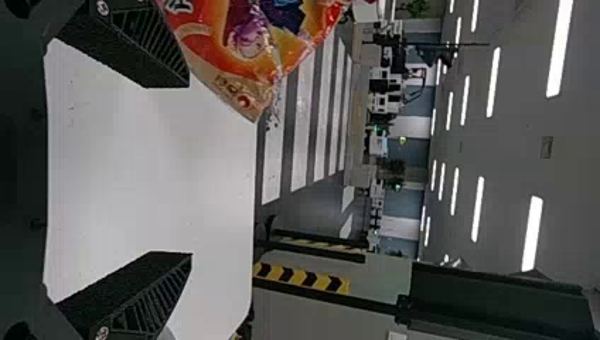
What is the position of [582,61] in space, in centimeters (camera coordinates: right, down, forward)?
(271.4, -104.8, 298.8)

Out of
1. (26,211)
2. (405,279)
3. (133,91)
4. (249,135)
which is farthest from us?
(405,279)

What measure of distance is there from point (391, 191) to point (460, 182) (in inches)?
190.91

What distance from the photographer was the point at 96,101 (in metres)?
0.300

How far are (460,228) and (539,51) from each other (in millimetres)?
4268

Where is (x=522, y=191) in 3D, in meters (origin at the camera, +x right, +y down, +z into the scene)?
(2.850, 0.304, 3.985)

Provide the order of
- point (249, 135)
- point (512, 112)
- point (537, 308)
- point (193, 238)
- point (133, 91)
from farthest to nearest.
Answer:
point (512, 112), point (537, 308), point (249, 135), point (193, 238), point (133, 91)

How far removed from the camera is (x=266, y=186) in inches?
104.57

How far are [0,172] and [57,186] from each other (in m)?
0.219

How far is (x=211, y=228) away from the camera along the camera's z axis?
515 mm

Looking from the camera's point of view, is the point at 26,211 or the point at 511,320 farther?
the point at 511,320

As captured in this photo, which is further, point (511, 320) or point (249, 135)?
point (511, 320)

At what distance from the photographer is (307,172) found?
151.30 inches

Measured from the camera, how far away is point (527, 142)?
401.2cm

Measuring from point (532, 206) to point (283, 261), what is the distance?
10.062 feet

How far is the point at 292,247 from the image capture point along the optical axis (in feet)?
7.840

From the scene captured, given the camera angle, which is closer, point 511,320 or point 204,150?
point 204,150

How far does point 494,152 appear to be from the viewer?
208.58 inches

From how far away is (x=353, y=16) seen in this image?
4.215m

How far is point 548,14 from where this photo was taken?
3.818 metres

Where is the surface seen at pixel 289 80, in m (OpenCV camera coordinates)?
(-0.146, -0.841, 2.917)

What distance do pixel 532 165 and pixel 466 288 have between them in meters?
3.201

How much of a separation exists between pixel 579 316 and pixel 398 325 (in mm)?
1117
